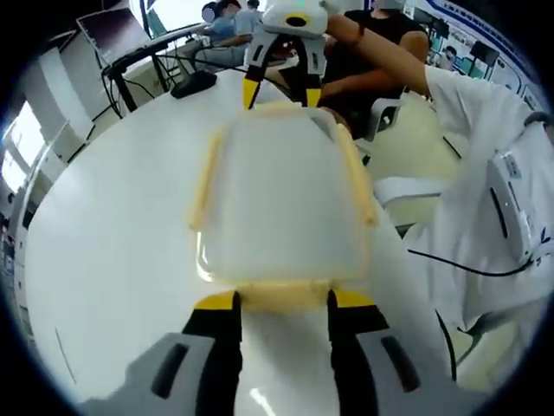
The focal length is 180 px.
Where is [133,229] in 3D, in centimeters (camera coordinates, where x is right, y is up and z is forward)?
(-15.8, -2.4, 14.7)

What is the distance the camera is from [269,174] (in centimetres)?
16.6

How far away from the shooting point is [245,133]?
0.20 meters

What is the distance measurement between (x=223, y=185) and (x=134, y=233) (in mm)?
113

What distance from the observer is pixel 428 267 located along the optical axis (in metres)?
0.25

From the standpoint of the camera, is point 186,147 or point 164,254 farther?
point 186,147

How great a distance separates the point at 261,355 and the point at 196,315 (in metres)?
0.07

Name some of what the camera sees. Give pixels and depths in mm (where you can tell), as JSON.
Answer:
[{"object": "translucent storage box", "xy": [282, 199], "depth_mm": 153}, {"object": "laptop", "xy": [112, 30]}, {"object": "end latch", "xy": [282, 292], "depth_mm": 109}, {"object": "white table", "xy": [112, 226]}, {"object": "white coat", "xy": [485, 191]}]

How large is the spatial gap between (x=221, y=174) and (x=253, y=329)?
13.9 cm

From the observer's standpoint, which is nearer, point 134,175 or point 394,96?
point 134,175

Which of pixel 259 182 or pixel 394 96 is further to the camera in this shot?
pixel 394 96

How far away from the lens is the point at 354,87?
0.55 meters

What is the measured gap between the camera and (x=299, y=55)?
0.19 m

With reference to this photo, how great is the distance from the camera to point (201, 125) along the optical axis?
0.716 ft

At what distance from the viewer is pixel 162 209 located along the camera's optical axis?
158 millimetres

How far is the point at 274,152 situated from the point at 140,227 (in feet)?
0.54

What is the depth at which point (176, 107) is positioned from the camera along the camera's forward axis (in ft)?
0.84

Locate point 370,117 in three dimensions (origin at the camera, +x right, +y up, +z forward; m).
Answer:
(0.345, 0.349, 0.590)
